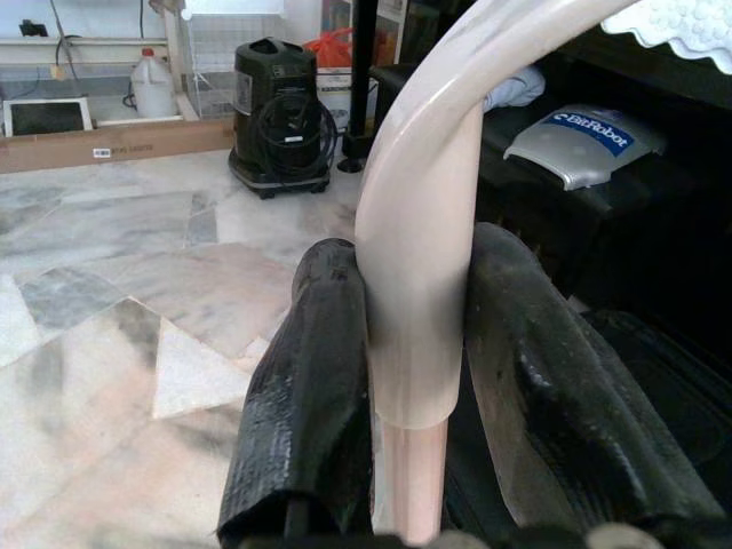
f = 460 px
- the spot at pixel (460, 104) depth estimate: 6.3 centimetres
- the spot at pixel (422, 320) observed depth: 8.9 centimetres
- foreground pick, the spot at pixel (42, 331) vs the spot at pixel (565, 135): the spot at pixel (565, 135)
- the spot at pixel (195, 217)/the spot at pixel (422, 65) farther from lens: the spot at pixel (195, 217)
- the spot at pixel (690, 184) depth (from camera): 78.5 centimetres
- estimated 3D distance, the spot at pixel (690, 184) to the spot at pixel (42, 331): 127.9 centimetres
